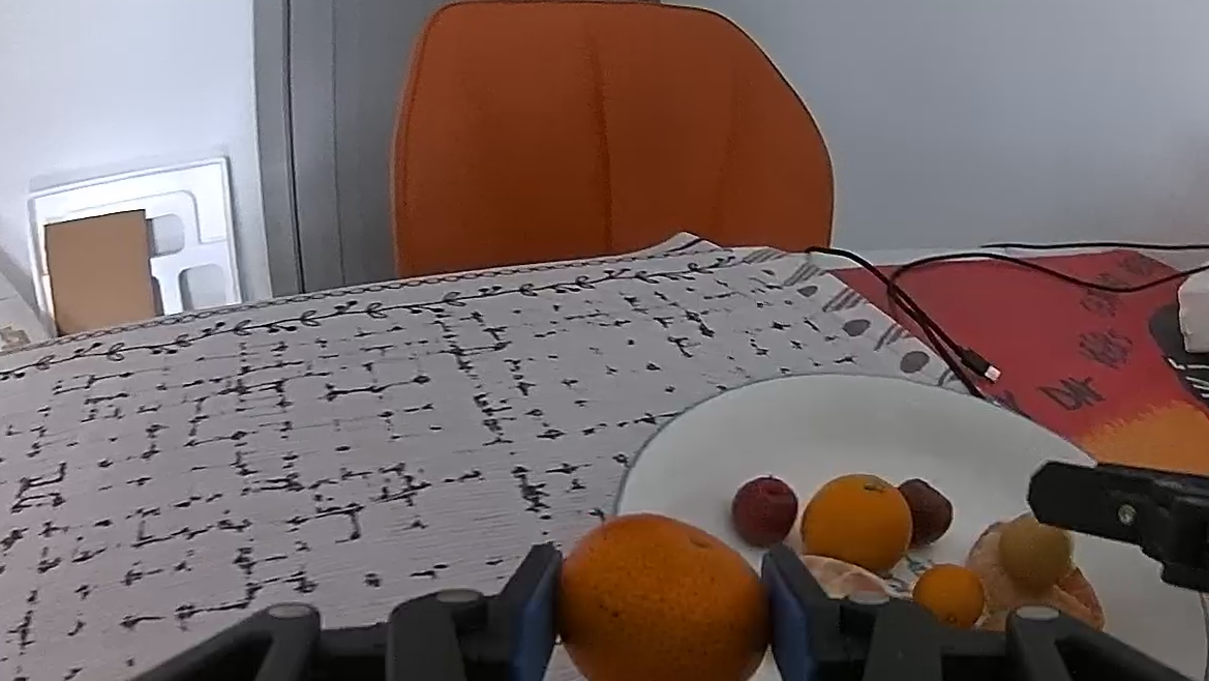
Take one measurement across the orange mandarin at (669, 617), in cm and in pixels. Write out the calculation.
Actual size ≈ 3.6 cm
Endpoints: (559, 585), (765, 645)
Size in the image = √((765 - 559)² + (645 - 585)²) = 215 px
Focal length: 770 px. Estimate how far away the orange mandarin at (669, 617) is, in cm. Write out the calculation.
Distance from the camera = focal length · actual size / size in the image = 770 · 3.6 / 215 = 12.9 cm
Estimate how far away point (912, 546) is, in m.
0.277
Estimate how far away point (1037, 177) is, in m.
0.862
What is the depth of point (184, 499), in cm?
25.4
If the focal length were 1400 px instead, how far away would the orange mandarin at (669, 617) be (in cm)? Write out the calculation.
Distance from the camera = focal length · actual size / size in the image = 1400 · 3.6 / 215 = 23.4 cm
